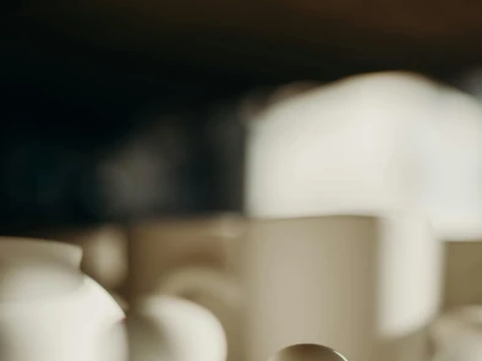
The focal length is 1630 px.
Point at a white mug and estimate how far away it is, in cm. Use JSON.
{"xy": [332, 300], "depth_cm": 70.4}
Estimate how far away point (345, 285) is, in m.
0.702
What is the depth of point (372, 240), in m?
0.697
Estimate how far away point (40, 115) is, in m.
0.854
